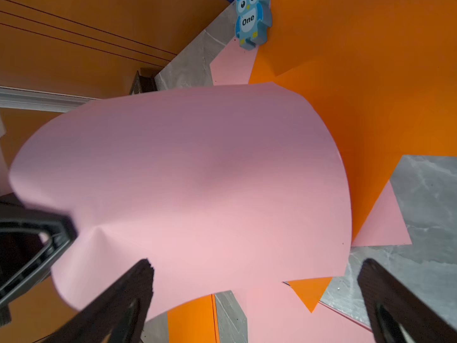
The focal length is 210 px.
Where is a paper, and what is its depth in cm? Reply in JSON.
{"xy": [280, 320], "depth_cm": 27.1}
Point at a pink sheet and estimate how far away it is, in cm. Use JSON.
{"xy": [196, 179], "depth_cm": 13.9}
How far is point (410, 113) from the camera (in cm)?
17.7
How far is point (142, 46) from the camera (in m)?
0.459
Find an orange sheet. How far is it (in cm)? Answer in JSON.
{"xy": [421, 55], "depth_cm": 17.2}
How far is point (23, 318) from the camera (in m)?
0.559
